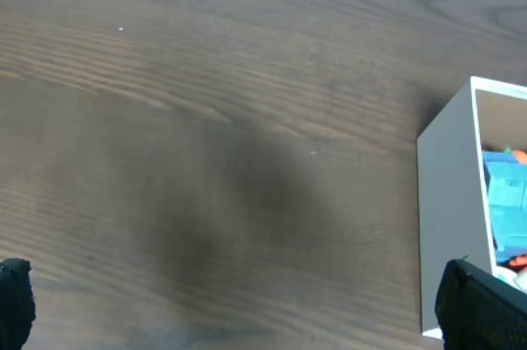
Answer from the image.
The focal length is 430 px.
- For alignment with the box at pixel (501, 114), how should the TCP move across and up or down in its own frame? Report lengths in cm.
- Right by 23.5 cm / down by 7.4 cm.
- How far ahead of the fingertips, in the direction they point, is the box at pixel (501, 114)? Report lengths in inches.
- About 10.4 in.
